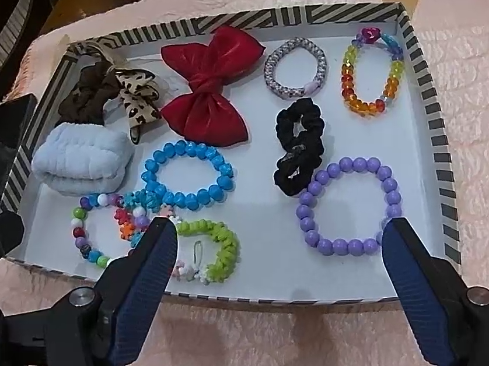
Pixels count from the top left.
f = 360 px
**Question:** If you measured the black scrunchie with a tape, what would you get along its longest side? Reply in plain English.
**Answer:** The length of the black scrunchie is about 6.6 centimeters.

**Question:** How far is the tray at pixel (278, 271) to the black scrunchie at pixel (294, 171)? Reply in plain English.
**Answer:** distance from the tray at pixel (278, 271) to the black scrunchie at pixel (294, 171) is roughly 6.4 centimeters

